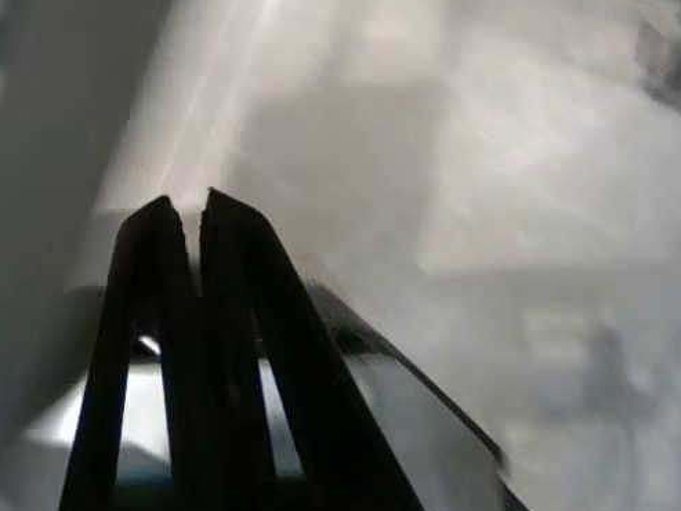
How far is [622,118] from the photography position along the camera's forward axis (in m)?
1.000

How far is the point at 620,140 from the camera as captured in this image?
39.64 inches

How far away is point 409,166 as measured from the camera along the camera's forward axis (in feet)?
3.174

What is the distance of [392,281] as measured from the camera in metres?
1.001

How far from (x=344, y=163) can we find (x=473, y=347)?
0.851 feet

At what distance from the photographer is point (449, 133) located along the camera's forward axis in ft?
3.172

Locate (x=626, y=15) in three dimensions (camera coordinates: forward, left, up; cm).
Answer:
(97.2, -27.0, 23.6)

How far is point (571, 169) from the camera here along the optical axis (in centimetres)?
100.4

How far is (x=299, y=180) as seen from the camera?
938 mm

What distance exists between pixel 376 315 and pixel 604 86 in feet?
1.066

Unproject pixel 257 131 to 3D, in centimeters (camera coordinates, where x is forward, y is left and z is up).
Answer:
(91.0, 8.7, 12.4)

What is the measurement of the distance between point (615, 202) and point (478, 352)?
211 mm

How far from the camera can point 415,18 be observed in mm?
924

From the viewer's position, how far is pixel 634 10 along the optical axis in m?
0.973

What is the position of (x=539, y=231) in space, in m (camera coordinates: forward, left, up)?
(1.017, -0.200, 0.024)
